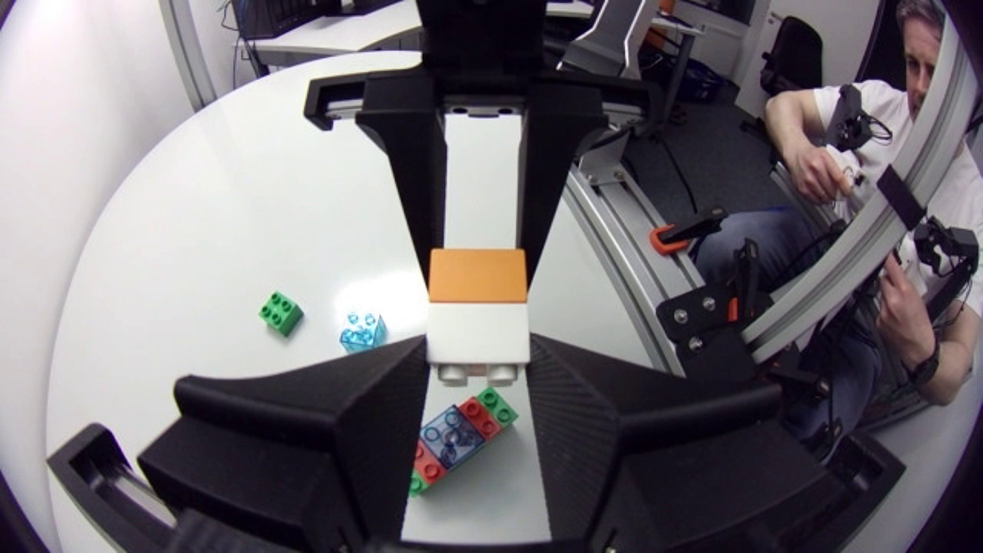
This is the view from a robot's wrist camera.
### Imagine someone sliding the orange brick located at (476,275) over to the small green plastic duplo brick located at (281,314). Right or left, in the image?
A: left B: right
A

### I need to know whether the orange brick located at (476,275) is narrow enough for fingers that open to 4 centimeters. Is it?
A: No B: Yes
B

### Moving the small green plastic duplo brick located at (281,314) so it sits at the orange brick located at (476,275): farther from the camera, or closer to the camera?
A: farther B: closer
B

